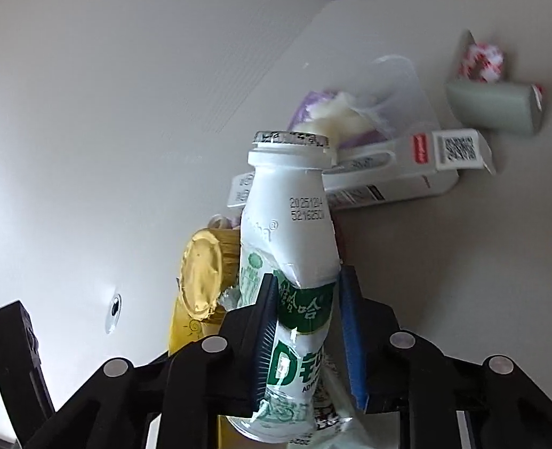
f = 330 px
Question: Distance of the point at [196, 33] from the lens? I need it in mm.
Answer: 364

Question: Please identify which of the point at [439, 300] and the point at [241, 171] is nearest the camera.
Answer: point at [439, 300]

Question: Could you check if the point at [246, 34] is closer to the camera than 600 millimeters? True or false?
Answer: true

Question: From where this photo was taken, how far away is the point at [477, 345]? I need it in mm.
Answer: 119

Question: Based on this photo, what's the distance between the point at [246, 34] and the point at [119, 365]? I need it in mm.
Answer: 434

